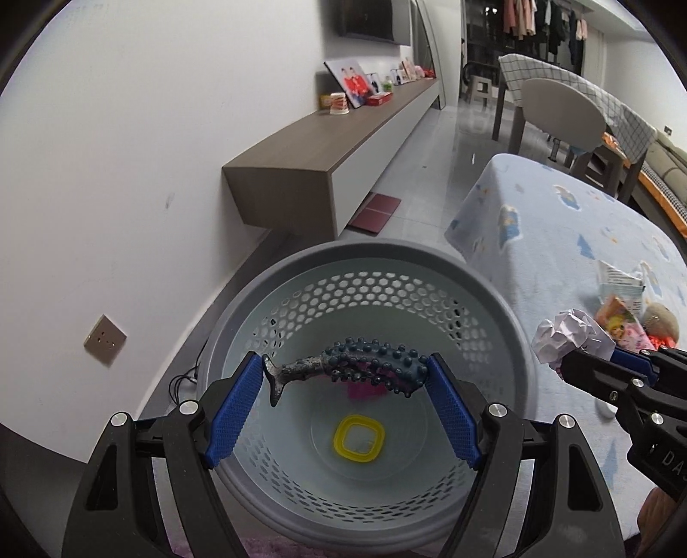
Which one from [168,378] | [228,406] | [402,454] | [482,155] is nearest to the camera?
[228,406]

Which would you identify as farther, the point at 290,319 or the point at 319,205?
the point at 319,205

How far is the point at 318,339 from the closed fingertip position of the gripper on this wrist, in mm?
195

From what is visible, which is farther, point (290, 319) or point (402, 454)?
point (402, 454)

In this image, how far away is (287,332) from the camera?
0.29m

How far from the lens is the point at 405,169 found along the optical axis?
1.28 meters

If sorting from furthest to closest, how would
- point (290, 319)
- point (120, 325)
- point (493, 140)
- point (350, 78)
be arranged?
1. point (493, 140)
2. point (350, 78)
3. point (120, 325)
4. point (290, 319)

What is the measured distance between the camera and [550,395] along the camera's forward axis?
15.6 centimetres

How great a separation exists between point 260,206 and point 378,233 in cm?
45.5

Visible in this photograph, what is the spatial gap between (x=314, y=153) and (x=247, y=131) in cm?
24.7

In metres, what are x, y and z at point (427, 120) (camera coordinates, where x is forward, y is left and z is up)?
(2.003, -0.771, 1.552)

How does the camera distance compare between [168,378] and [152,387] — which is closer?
[152,387]

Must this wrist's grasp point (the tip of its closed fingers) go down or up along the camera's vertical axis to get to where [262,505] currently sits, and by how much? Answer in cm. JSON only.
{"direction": "down", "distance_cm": 10.0}

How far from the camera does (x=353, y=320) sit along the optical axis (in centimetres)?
32.3

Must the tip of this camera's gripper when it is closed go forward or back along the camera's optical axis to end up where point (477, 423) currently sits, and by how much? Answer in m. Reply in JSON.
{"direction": "back", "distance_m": 0.064}

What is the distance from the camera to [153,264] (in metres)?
0.49

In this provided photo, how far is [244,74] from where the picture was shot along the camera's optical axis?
51.6cm

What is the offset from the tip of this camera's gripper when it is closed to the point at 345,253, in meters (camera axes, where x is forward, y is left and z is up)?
(0.129, -0.002, 0.068)

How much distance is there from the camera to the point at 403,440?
347mm

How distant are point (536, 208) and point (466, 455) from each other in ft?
1.32

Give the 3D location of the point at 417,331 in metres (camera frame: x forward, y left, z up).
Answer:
(0.306, -0.088, -0.052)

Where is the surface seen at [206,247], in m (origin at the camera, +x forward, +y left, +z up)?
(0.640, 0.373, 0.109)

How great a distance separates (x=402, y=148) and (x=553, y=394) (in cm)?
165.3

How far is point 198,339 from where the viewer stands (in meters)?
0.67

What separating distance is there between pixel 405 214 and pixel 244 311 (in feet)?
3.01

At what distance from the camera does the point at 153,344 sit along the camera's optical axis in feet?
1.74

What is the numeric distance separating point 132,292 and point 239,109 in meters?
0.55
